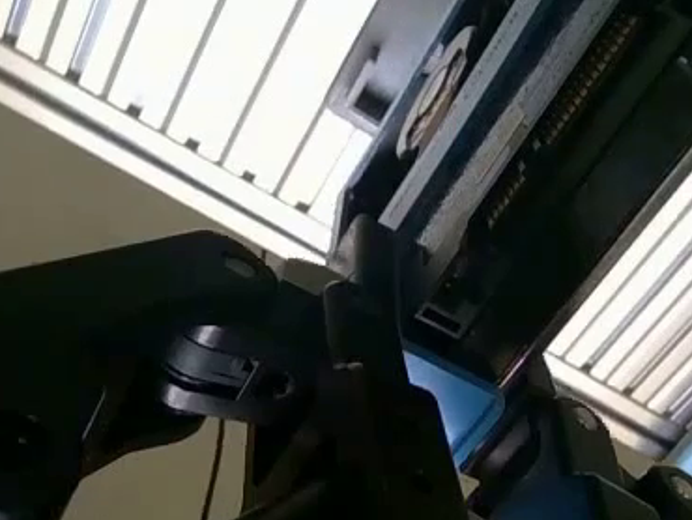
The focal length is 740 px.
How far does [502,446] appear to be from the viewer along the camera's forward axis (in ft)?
0.415

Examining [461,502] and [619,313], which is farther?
[619,313]

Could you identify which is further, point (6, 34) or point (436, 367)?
point (6, 34)

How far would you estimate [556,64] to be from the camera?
126 millimetres

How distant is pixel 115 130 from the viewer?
19.42 inches

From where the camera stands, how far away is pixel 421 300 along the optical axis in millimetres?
136

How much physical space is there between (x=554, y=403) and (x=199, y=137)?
1.313ft

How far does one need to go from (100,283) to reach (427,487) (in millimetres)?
48

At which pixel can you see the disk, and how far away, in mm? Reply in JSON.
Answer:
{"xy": [558, 101], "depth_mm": 125}

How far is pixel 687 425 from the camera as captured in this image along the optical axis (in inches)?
21.46

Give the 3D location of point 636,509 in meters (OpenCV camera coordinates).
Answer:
(0.038, 0.032, 0.091)

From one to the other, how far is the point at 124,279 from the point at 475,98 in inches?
3.11

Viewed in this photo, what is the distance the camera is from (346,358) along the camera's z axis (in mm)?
99

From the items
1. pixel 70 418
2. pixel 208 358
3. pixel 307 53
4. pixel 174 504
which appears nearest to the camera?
pixel 70 418

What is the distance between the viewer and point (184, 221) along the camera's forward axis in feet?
4.589

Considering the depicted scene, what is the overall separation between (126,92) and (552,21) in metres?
0.390

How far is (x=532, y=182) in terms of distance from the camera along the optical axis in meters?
0.128

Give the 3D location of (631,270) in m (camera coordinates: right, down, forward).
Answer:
(0.196, 0.007, 0.496)
